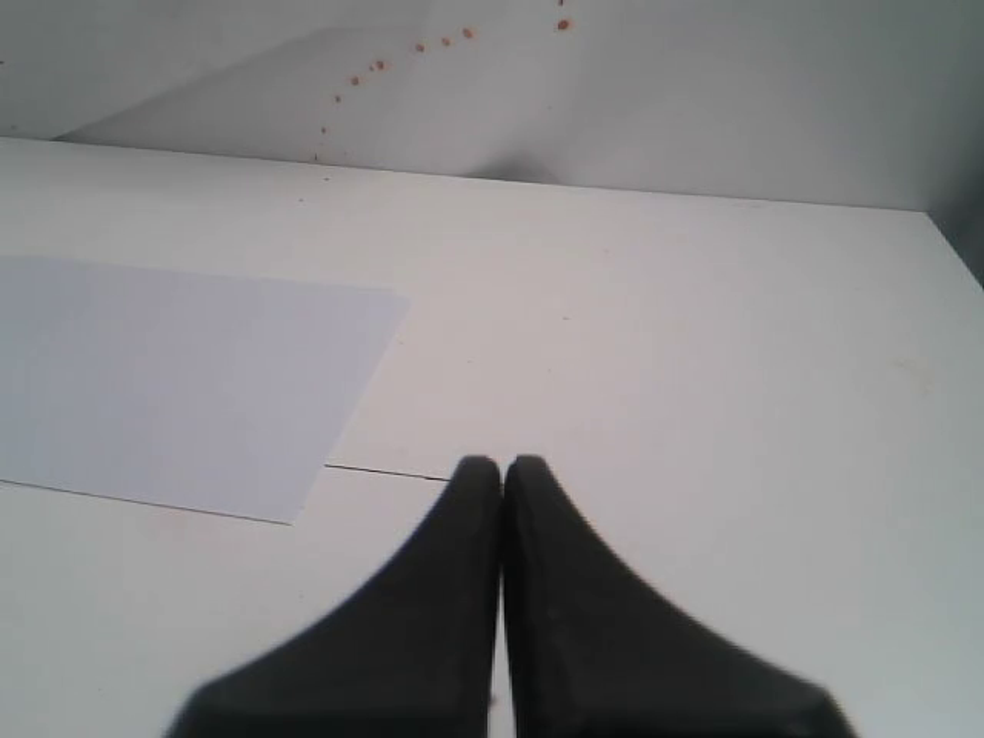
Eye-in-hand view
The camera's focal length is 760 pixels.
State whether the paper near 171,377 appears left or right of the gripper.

left

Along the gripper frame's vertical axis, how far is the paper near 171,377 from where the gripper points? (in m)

down by 0.100

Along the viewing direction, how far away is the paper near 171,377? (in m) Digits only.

0.435

